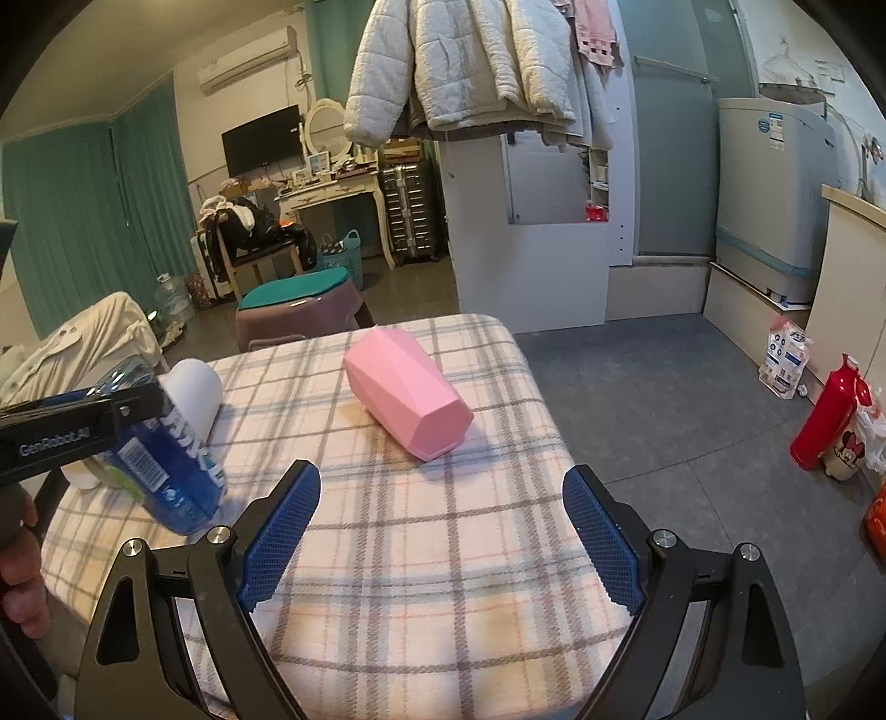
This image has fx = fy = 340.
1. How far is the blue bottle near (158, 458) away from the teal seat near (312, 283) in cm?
71.8 centimeters.
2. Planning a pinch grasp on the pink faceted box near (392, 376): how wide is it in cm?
5.5 centimeters.
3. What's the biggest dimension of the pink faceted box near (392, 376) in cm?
10.7 centimeters.
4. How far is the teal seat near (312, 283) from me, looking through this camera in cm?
78.6 centimeters.
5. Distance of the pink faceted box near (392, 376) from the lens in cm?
23.1 centimeters.
